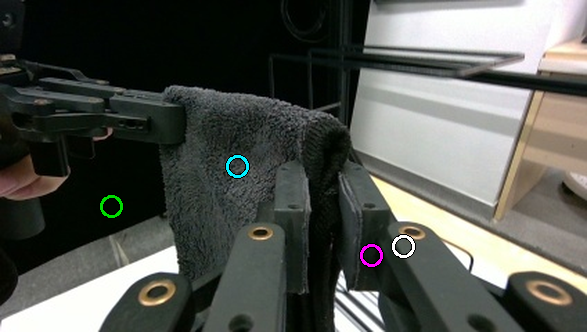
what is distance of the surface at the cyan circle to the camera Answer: Approximately 148 millimetres.
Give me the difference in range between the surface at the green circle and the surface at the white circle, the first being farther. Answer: I'd say 1205 millimetres.
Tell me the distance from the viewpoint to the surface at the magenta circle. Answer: Close to 80 millimetres.
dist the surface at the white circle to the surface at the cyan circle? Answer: About 99 millimetres, straight-line.
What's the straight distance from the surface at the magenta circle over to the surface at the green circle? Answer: About 1436 millimetres, straight-line.
